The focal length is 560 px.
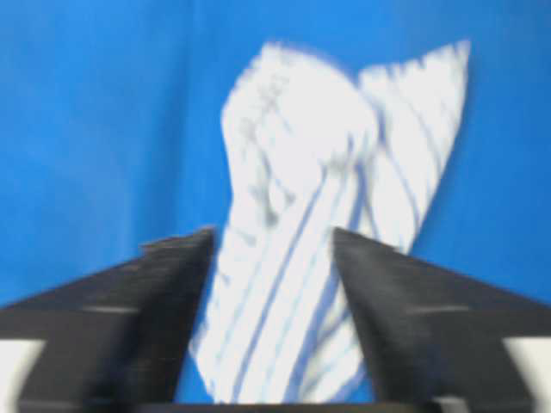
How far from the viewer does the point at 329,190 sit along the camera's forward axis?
1.168 ft

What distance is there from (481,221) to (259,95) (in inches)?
7.05

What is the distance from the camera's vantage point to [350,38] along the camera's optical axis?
445 millimetres

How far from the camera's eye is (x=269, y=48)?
1.449 ft

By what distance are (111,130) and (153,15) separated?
5.01 inches

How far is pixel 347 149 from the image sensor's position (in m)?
0.375

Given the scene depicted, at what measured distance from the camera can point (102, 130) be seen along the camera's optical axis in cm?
40.5

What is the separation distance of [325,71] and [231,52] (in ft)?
0.258

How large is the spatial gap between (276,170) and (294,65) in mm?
100

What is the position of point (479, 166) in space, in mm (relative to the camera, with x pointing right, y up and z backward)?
(140, 32, -376)

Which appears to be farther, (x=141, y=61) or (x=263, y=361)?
(x=141, y=61)

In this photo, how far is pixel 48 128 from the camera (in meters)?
0.408

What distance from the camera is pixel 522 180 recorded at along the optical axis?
368 mm

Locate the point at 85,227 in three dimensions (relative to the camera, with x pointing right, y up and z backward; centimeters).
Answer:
(-12.0, -0.8, -36.1)

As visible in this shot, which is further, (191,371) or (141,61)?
(141,61)

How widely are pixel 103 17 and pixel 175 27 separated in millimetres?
65

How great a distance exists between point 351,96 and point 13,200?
0.246 meters

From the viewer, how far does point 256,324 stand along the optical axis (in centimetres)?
32.2

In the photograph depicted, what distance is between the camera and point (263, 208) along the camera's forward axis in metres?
0.360

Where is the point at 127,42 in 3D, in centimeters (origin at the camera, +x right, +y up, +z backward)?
(-11.7, 14.0, -45.5)
